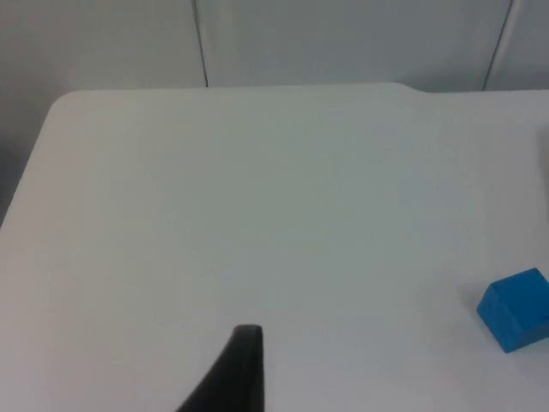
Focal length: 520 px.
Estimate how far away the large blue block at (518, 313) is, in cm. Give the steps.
Actual size ≈ 6.3 cm
Edges: (505, 278), (530, 343)
Apparent size = √((530 − 505)² + (343 − 278)²) = 70 px
Distance from the camera = focal length × actual size ÷ apparent size = 520 × 6.3 ÷ 70 = 46.8 cm
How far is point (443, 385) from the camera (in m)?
0.467
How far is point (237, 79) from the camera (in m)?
0.735
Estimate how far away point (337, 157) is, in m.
0.653
